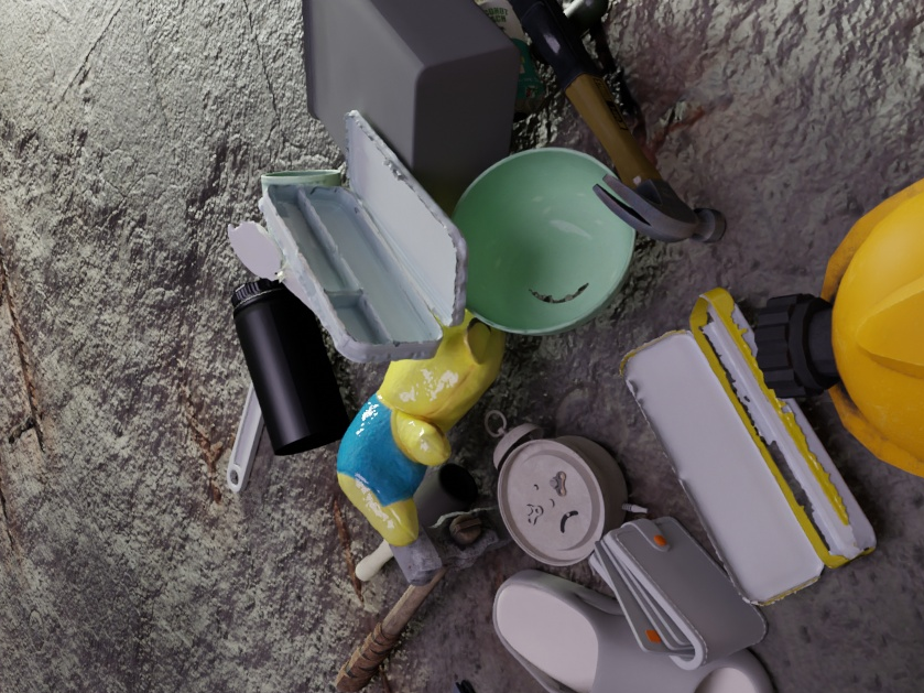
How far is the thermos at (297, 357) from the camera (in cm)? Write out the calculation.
Opposite edges: (261, 278), (314, 449)
Physical span across the line of sight ≈ 19.1 cm
Span in the image = √((314 − 261)² + (449 − 278)²) = 179 px
Focal length ≈ 1010 px
Distance = focal length × physical span ÷ span in the image = 1010 × 19.1 ÷ 179 = 107.8 cm
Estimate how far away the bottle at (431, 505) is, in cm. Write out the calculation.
Opposite edges: (354, 572), (476, 484)
Physical span across the line of sight ≈ 14.8 cm
Span in the image = √((476 − 354)² + (572 − 484)²) = 150 px
Distance = focal length × physical span ÷ span in the image = 1010 × 14.8 ÷ 150 = 99.7 cm
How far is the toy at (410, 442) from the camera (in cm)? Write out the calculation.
Opposite edges: (467, 312), (365, 517)
Physical span across the line of sight ≈ 19.5 cm
Span in the image = √((467 − 365)² + (517 − 312)²) = 229 px
Distance = focal length × physical span ÷ span in the image = 1010 × 19.5 ÷ 229 = 86.0 cm
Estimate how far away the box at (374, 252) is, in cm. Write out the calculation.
Opposite edges: (279, 184), (428, 358)
Physical span across the line of sight ≈ 18.1 cm
Span in the image = √((428 − 279)² + (358 − 184)²) = 229 px
Distance = focal length × physical span ÷ span in the image = 1010 × 18.1 ÷ 229 = 79.8 cm
